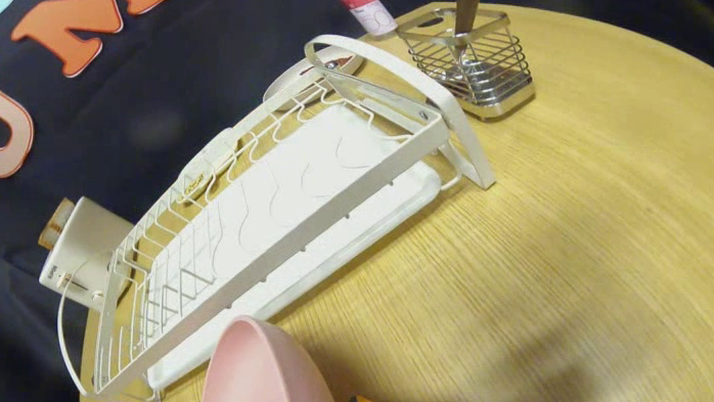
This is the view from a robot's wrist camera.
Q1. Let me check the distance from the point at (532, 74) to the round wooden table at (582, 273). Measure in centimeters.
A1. 25.9 centimetres

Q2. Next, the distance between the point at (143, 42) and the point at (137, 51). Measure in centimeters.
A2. 2.6 centimetres

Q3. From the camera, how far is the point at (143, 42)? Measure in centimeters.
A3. 51.4 centimetres

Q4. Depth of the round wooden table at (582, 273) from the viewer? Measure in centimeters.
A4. 15.8 centimetres

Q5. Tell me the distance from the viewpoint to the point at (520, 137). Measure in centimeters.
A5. 25.7 centimetres

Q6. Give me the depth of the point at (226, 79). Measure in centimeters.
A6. 64.2 centimetres

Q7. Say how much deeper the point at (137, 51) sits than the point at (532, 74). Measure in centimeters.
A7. 21.7 centimetres

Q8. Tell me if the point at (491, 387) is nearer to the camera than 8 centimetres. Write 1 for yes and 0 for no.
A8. 0

